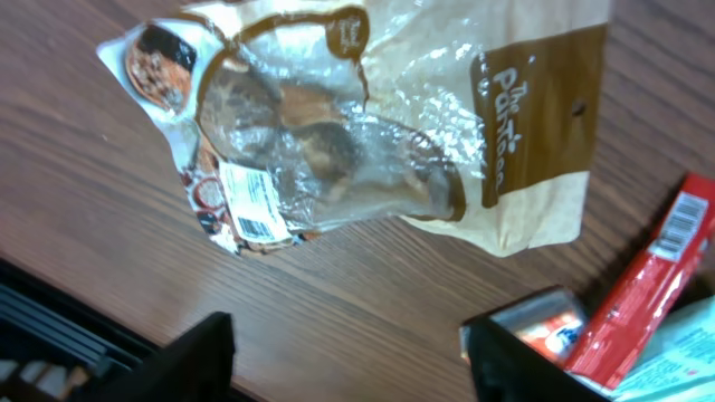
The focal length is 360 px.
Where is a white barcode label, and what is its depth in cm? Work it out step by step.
Position in the image: (686, 216)
Edges: (663, 257), (697, 196)
Size in the image = sqrt((697 - 663)^2 + (257 - 196)^2) = 70 px
True size: about 3.3 cm
Distance = focal length * true size / size in the image = 360 * 3.3 / 70 = 17.0 cm
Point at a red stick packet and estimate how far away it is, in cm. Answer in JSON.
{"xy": [641, 297], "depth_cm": 18.8}
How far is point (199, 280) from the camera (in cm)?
29.5
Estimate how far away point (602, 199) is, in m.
0.19
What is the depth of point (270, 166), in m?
0.18
